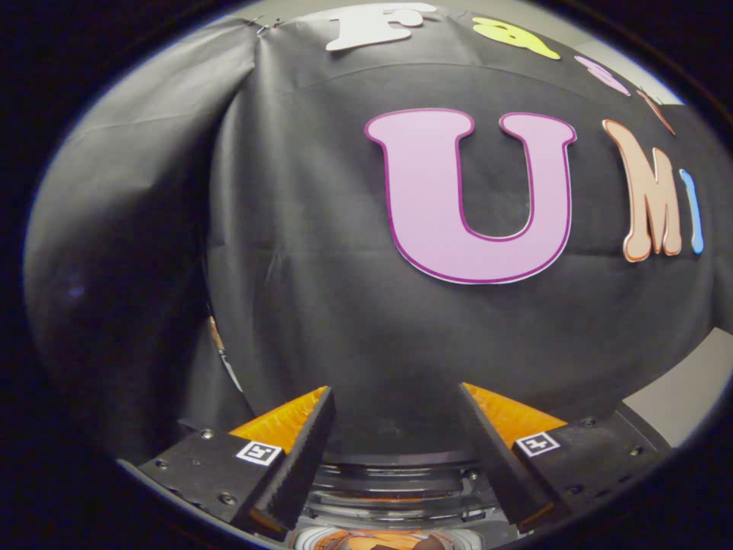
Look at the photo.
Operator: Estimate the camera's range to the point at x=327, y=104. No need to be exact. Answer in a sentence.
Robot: The depth of the point at x=327, y=104 is 0.30 m.
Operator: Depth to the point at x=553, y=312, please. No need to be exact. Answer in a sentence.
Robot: In camera coordinates, the point at x=553, y=312 has a depth of 0.31 m.
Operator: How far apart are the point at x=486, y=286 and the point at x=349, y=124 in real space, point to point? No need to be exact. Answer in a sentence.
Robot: The distance of the point at x=486, y=286 from the point at x=349, y=124 is about 0.34 m.
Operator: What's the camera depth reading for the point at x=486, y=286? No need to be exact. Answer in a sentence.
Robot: The estimated depth of the point at x=486, y=286 from the camera is 0.33 m.
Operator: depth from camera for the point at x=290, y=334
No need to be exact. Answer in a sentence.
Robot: From where the picture was taken, the point at x=290, y=334 is about 0.36 m away.
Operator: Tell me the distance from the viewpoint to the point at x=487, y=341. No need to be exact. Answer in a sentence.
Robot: From where the picture was taken, the point at x=487, y=341 is about 0.33 m away.
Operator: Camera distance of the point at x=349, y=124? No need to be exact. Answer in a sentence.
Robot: The point at x=349, y=124 has a depth from the camera of 0.31 m.
